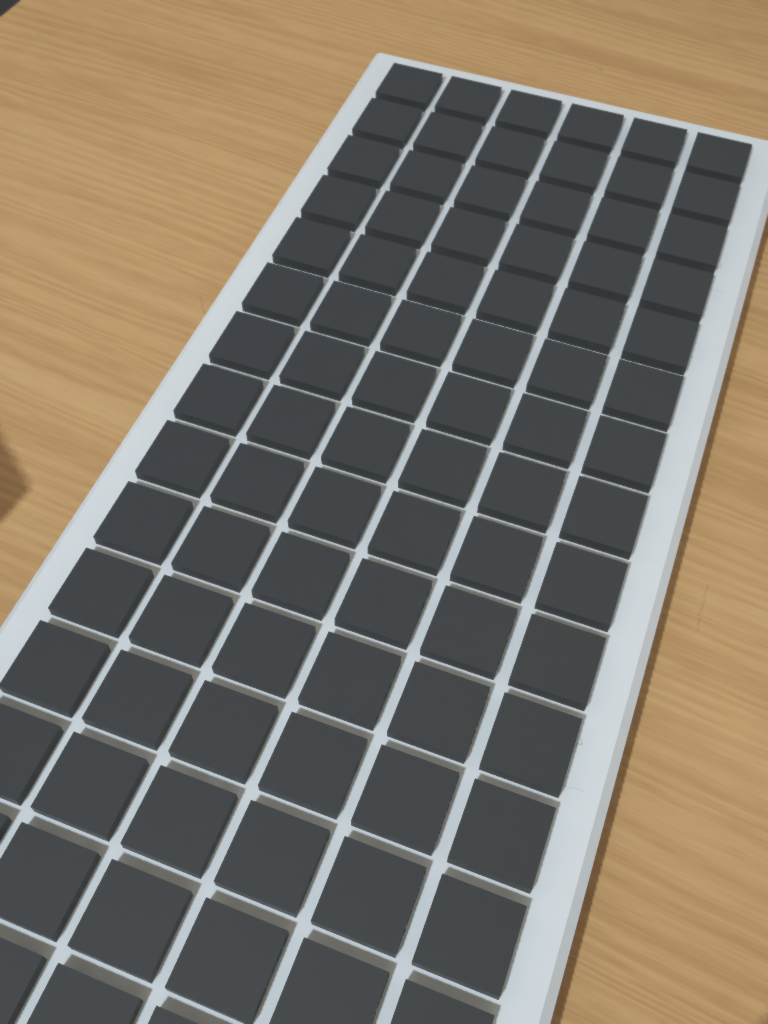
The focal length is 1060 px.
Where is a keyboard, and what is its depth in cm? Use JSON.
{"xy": [376, 577], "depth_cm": 22.7}
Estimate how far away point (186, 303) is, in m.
0.295
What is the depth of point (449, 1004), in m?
0.180
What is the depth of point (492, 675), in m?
0.215
